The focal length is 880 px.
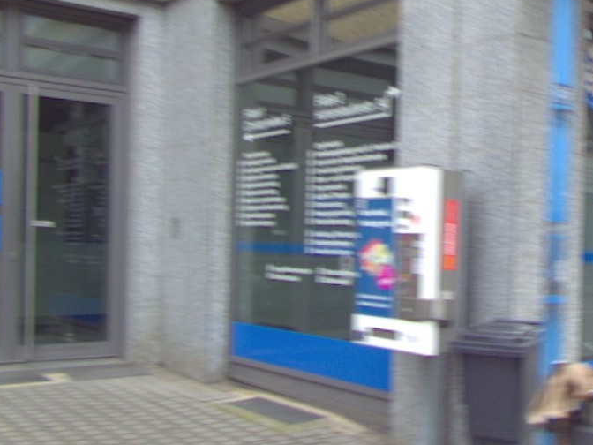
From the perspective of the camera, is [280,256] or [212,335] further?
[212,335]

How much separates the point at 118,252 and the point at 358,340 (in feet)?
14.4

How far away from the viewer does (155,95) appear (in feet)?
30.1

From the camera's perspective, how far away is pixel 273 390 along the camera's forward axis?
7.59m

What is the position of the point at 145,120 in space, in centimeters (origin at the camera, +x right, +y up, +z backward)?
(-146, 97, -910)

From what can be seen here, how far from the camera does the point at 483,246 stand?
5.15m

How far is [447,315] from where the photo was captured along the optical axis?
4804mm

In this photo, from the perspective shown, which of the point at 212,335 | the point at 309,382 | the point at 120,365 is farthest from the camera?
the point at 120,365

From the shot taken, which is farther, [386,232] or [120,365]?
[120,365]

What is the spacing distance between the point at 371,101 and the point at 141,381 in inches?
138

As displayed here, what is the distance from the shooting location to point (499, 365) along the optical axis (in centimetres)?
443

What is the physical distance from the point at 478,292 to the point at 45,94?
17.1ft

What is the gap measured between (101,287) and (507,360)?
5.54 m

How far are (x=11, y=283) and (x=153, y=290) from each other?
129 centimetres

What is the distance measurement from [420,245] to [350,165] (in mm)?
1966

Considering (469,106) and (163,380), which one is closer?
(469,106)

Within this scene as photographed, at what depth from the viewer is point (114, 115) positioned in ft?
29.9

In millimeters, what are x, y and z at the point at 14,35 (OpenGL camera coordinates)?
(-2540, 1643, -8653)

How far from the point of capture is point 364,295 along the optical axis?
205 inches

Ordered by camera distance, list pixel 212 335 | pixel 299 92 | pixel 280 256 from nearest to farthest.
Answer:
pixel 280 256
pixel 212 335
pixel 299 92

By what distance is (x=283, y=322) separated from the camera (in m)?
7.43

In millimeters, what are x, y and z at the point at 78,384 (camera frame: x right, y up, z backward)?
(-1887, -1384, -8070)

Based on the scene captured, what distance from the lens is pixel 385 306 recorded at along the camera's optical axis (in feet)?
16.8
